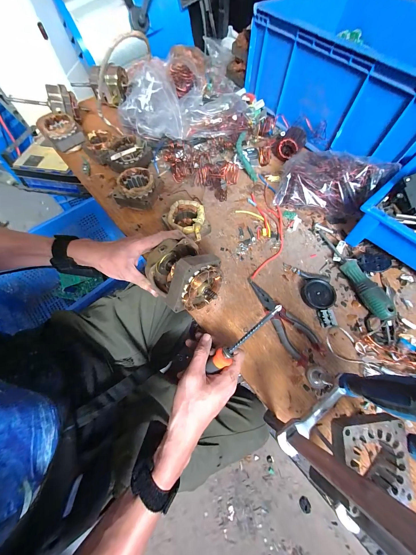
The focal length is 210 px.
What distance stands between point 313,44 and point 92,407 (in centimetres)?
80.7

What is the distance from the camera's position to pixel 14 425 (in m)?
0.24

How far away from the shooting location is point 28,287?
0.98m

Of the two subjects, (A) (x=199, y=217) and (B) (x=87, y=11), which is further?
(B) (x=87, y=11)

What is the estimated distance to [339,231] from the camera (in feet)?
1.42

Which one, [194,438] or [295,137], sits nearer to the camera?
[194,438]

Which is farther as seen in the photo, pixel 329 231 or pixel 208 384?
pixel 329 231

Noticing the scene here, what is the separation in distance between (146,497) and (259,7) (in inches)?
35.10

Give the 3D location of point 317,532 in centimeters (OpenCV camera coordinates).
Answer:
(37.9, 88.7, 73.5)

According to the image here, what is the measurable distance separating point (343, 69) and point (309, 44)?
0.09 m

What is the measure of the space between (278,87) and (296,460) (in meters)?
1.25

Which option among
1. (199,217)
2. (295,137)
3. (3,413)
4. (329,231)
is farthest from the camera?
(295,137)

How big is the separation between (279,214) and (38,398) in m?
0.51

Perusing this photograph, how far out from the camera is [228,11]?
0.85m

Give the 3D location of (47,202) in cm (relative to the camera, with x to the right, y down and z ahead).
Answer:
(-119.7, -56.3, 158.0)

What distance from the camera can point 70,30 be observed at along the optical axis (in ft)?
2.58

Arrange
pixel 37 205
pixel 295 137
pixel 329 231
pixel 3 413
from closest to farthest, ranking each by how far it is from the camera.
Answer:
1. pixel 3 413
2. pixel 329 231
3. pixel 295 137
4. pixel 37 205

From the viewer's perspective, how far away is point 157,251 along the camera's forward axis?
31.6 centimetres

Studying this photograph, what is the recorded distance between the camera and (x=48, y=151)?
95.2cm

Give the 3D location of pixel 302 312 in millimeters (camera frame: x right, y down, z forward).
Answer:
(161, 59, 360)

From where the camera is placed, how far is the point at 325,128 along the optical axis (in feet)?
1.55

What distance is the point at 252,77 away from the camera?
0.58 metres

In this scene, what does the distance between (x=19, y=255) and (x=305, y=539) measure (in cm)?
120.6
